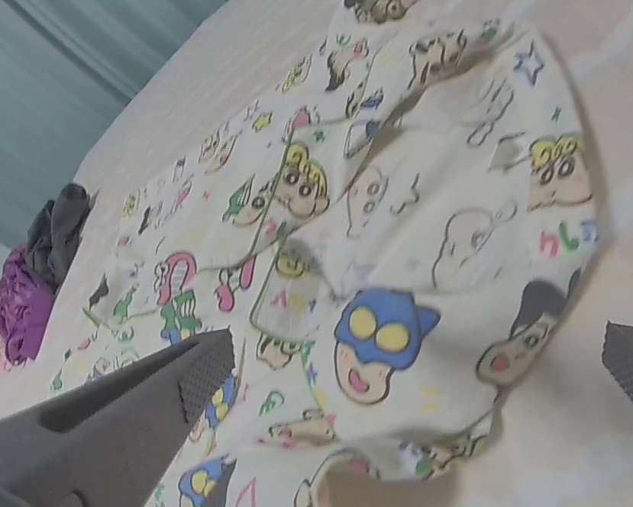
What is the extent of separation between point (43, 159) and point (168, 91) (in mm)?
1405

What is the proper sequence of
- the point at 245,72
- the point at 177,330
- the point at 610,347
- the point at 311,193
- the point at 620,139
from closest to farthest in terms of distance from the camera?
1. the point at 610,347
2. the point at 620,139
3. the point at 311,193
4. the point at 177,330
5. the point at 245,72

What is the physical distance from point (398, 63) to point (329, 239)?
0.12 metres

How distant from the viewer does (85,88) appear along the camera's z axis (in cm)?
165.9

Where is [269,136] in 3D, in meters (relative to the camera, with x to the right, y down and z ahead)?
(-0.047, -0.107, 0.365)

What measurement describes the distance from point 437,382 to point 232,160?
1.043ft

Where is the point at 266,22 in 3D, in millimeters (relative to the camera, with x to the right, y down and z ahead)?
(-103, -396, 626)

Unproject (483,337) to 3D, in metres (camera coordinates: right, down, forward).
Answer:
(0.058, 0.032, 0.135)

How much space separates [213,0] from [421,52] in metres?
1.59

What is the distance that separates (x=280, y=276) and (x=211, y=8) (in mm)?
1621

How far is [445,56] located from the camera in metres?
0.20

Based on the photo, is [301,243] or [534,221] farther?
[301,243]

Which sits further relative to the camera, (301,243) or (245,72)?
(245,72)

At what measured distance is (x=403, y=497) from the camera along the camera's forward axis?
151 millimetres

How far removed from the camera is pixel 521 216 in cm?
15.1

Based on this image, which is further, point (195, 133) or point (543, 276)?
point (195, 133)

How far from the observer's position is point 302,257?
25.1 centimetres

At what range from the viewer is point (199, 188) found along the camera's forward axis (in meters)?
0.43

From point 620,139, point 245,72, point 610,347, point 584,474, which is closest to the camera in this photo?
point 610,347

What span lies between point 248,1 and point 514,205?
1008mm

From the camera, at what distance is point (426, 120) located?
0.693ft

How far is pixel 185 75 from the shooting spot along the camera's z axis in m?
0.91

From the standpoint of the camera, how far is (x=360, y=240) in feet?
0.73
